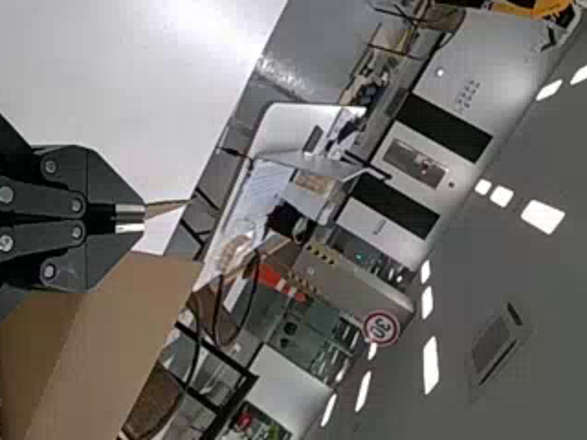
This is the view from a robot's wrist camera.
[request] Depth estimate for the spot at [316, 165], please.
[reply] The spot at [316, 165] has a depth from the camera of 1.11 m.
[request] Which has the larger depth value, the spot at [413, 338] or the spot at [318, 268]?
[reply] Looking at the spot at [413, 338] and the spot at [318, 268], the one further back is the spot at [318, 268].
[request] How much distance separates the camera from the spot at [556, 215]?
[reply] From the viewpoint of this photo, the spot at [556, 215] is 4.32 m away.
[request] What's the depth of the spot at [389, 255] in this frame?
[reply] The spot at [389, 255] sits 10.10 m from the camera.
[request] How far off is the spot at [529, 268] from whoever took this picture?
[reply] The camera sees the spot at [529, 268] at a depth of 4.23 m.
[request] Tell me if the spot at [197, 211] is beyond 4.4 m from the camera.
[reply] No.
